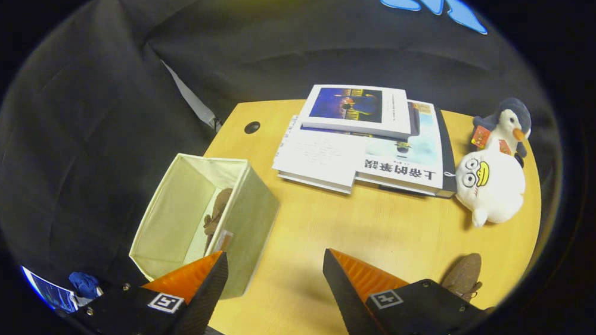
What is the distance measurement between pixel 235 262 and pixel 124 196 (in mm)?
731

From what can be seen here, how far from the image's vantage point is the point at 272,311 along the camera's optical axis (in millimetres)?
278

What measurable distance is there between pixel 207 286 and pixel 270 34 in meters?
0.659

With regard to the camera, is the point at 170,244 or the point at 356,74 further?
the point at 356,74

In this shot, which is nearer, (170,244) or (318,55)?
(170,244)

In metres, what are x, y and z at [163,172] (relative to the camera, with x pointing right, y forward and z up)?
(-0.628, 0.761, -0.020)

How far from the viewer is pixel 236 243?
0.273 meters

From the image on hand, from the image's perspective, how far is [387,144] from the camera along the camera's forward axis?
351 mm

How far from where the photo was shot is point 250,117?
0.665 meters

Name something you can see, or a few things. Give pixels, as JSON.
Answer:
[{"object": "brown shoe", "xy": [216, 212]}, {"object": "grey-and-white penguin", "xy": [508, 125]}, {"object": "yellow beak", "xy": [483, 176]}]

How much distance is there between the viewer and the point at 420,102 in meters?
0.391

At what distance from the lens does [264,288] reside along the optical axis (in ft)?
1.028

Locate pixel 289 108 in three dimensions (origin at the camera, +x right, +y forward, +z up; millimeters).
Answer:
(-25, 629, 227)

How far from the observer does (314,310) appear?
0.264 meters

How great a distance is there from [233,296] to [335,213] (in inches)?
10.89

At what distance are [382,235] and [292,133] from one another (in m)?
0.311

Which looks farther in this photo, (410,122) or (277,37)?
(277,37)

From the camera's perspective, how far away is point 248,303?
29.7cm
